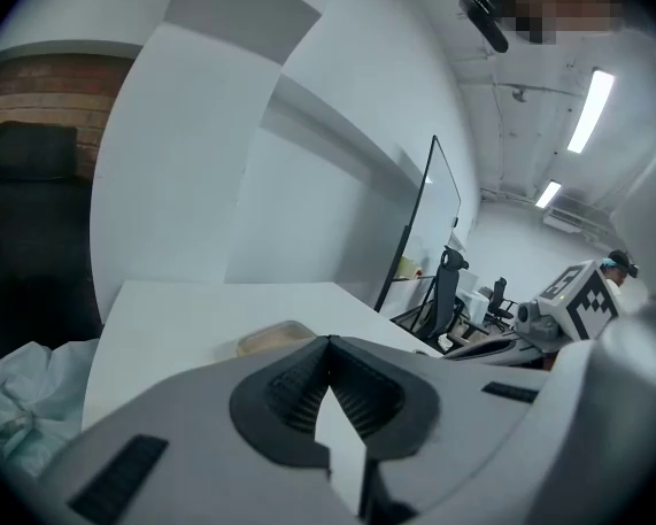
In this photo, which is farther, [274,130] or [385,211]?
[385,211]

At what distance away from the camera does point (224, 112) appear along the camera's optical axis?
31.8 cm

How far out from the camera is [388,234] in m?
1.33

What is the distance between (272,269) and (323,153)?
606mm

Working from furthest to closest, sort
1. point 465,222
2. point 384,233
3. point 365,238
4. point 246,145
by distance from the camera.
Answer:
point 465,222
point 384,233
point 365,238
point 246,145

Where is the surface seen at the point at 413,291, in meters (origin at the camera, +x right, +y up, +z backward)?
(1.141, -0.393, -2.193)

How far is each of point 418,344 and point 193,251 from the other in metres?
0.75

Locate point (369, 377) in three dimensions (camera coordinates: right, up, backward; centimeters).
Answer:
(1.8, -5.1, -6.8)

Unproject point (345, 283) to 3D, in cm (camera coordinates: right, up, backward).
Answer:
(12.0, -14.4, -119.4)

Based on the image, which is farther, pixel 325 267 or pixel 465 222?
pixel 465 222

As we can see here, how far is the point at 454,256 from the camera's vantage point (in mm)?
1124

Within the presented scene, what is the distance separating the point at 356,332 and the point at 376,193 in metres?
0.90

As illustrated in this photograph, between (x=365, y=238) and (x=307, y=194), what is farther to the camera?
(x=365, y=238)

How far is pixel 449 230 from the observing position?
1507mm

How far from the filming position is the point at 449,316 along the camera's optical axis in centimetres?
121.9

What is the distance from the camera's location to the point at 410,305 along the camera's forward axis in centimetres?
235.6

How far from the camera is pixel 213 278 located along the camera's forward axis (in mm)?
473

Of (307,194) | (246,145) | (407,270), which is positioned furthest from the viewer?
(407,270)

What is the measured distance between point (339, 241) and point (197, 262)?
74.7cm

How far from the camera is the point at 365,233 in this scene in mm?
1143

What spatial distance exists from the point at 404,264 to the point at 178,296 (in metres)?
0.97

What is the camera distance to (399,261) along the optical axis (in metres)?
0.89

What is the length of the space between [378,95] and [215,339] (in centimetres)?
111.0
